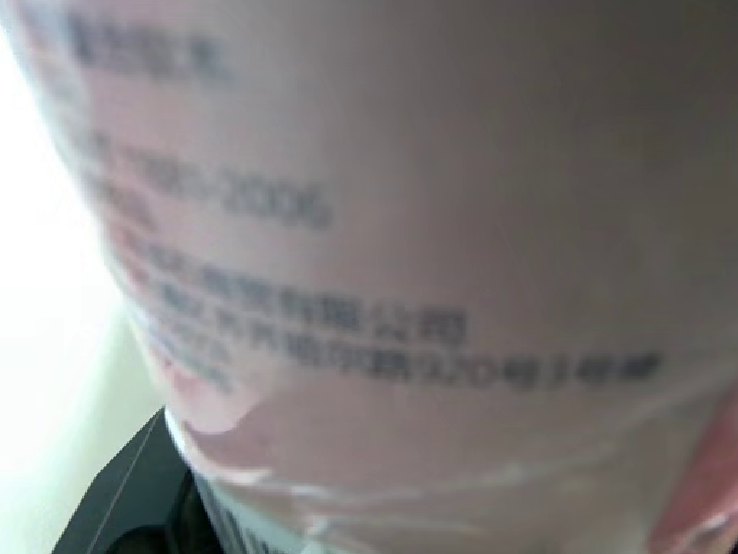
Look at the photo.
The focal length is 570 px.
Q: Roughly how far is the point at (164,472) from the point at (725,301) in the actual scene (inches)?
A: 2 in
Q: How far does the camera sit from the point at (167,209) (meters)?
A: 0.05 m
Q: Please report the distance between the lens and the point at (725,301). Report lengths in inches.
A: 2 in
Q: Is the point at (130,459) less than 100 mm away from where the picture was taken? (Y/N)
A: Y
